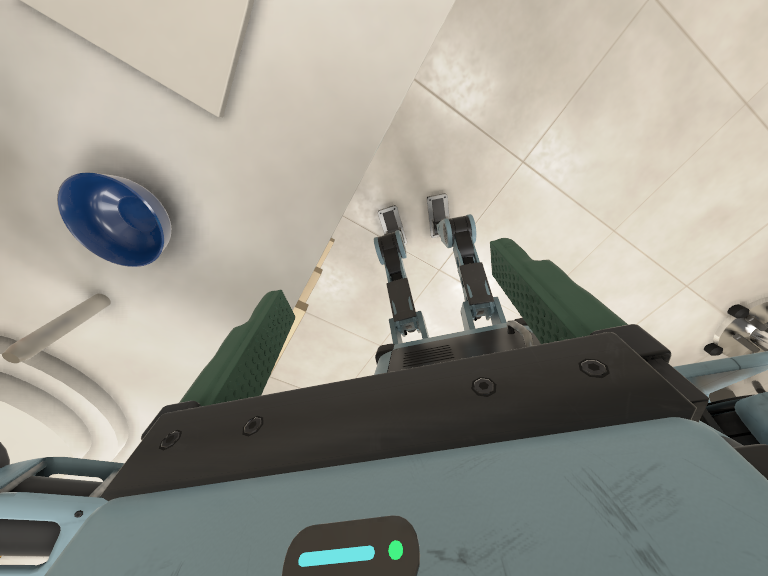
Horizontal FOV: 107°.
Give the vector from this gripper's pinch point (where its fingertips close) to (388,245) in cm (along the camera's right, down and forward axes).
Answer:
(1.3, -12.9, 73.4)

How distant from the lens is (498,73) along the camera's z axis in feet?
3.470

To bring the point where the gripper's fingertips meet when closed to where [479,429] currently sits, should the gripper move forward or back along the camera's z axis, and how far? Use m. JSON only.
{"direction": "back", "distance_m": 0.103}

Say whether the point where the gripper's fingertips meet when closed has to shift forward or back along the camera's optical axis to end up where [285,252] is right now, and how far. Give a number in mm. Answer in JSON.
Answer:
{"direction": "forward", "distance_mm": 262}

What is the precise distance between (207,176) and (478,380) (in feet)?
1.384

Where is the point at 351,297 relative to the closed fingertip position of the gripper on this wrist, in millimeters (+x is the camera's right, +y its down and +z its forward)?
(-179, 55, 1401)

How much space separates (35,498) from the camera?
23.9cm

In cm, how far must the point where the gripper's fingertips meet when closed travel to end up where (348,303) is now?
143.7

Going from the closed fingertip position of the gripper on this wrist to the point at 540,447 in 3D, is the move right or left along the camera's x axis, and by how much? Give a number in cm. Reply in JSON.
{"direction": "right", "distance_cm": 2.4}

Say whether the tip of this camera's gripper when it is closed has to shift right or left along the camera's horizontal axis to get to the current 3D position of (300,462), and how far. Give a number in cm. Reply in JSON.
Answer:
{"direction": "left", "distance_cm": 1.6}

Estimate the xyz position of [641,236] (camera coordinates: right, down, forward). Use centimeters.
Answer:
(125.3, -25.1, 138.2)

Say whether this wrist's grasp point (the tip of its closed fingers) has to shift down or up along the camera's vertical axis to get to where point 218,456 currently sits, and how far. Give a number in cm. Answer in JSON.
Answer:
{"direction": "down", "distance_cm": 3.8}

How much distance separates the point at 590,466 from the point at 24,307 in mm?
745

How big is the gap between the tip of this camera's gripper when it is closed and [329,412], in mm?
97

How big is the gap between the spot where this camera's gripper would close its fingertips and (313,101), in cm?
28.0

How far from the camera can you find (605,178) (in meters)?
1.246

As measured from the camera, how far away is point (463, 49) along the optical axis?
40.24 inches

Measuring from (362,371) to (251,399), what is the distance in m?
1.846

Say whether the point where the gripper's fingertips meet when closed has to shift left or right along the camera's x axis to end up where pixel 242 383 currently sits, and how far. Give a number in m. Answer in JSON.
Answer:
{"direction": "left", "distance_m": 0.054}

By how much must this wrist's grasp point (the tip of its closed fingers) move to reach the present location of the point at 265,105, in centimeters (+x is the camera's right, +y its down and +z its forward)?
(-13.6, -20.5, 17.1)
